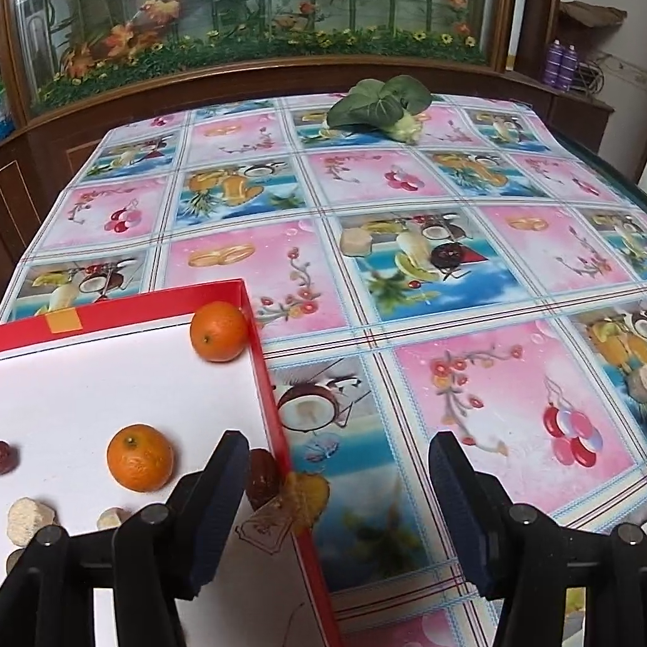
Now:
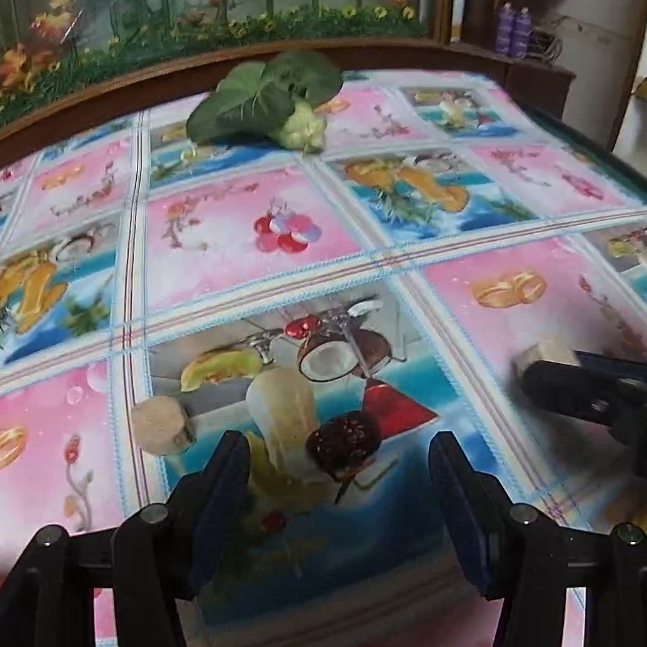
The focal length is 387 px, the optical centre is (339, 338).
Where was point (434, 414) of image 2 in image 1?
[488, 259]
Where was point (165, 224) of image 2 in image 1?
[325, 167]
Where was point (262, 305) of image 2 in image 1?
[398, 209]
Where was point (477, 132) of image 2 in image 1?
[517, 146]
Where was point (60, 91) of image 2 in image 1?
[162, 69]
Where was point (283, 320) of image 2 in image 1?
[411, 216]
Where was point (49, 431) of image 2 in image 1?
[273, 246]
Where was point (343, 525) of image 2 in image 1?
[449, 288]
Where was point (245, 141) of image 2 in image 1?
[364, 131]
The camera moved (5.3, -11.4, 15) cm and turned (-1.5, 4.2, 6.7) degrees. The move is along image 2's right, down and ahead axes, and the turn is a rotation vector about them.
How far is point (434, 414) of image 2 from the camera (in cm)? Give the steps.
In image 1: (488, 259)
Lens distortion: too large to triangulate
Depth by eye ≈ 14.9 cm
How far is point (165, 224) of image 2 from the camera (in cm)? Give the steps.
In image 1: (325, 167)
Lens distortion: too large to triangulate
Depth by eye ≈ 23.4 cm
